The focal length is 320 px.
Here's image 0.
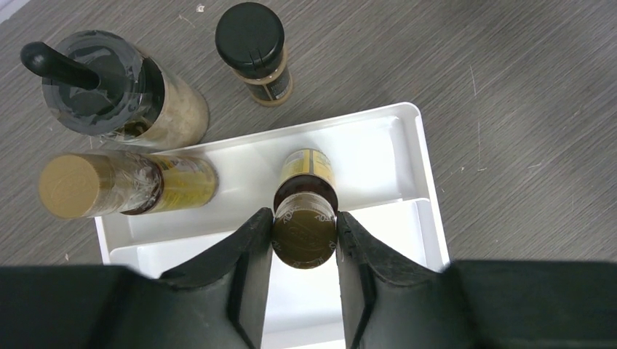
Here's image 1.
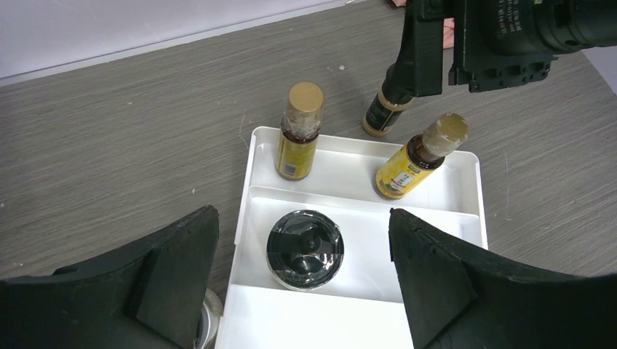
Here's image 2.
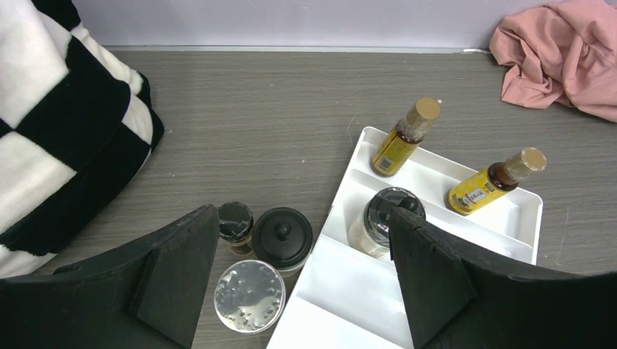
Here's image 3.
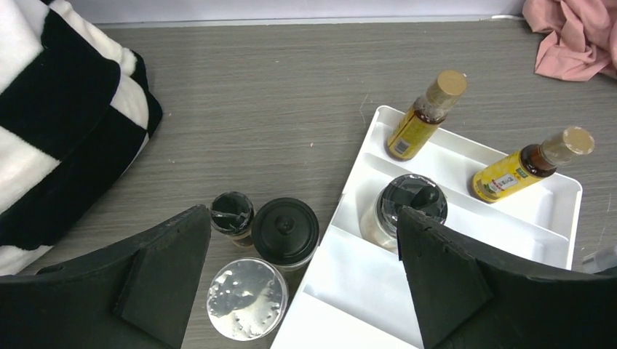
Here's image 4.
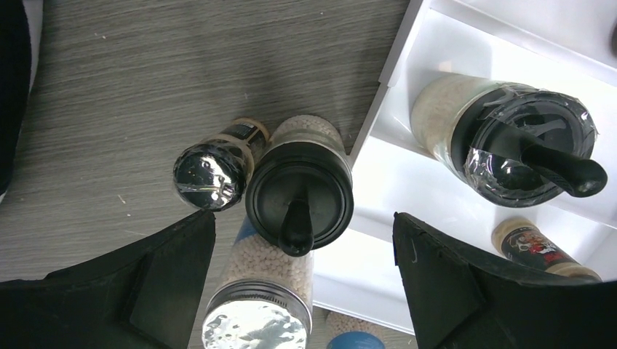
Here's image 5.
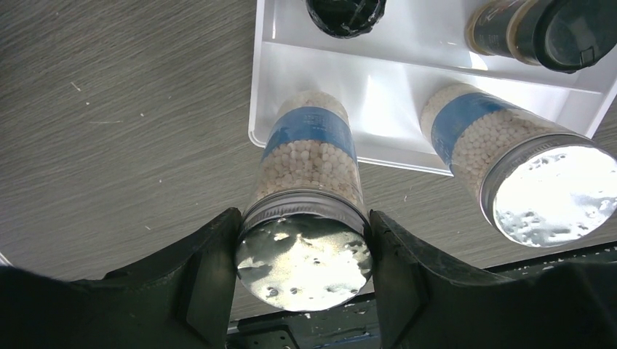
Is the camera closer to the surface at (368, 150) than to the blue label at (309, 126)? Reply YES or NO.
NO.

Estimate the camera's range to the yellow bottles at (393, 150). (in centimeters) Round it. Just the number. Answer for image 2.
40

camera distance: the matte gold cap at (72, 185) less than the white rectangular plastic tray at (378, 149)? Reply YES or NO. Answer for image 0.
YES.

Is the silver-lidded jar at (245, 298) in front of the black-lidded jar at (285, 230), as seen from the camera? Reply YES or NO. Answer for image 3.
YES.

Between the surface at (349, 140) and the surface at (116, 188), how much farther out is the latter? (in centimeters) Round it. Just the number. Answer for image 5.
17

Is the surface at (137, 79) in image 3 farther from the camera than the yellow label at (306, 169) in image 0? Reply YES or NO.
YES.

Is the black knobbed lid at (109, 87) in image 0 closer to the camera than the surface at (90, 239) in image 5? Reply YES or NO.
YES.

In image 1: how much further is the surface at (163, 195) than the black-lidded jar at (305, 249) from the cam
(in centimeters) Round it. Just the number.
12

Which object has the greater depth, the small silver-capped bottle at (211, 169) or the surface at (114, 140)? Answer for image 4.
surface at (114, 140)

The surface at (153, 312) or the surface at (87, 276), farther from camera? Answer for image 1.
surface at (153, 312)

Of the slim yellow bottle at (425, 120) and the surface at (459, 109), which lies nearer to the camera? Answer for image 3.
slim yellow bottle at (425, 120)

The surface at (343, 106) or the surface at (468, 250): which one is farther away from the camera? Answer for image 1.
surface at (343, 106)

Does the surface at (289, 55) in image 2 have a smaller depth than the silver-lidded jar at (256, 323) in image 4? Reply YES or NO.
NO.

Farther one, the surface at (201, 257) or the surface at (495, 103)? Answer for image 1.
surface at (495, 103)

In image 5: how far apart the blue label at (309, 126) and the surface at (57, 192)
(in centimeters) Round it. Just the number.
35

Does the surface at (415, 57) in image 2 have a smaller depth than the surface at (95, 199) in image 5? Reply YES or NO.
NO.

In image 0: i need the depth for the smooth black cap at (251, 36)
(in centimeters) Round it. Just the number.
18

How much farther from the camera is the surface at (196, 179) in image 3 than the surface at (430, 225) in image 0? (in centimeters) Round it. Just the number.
16

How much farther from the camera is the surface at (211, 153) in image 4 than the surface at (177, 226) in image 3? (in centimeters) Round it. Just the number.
6

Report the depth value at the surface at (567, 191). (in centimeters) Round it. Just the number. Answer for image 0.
28

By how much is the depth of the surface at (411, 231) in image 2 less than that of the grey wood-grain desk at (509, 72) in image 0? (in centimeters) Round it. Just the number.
17

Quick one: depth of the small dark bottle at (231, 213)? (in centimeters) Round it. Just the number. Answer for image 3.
29

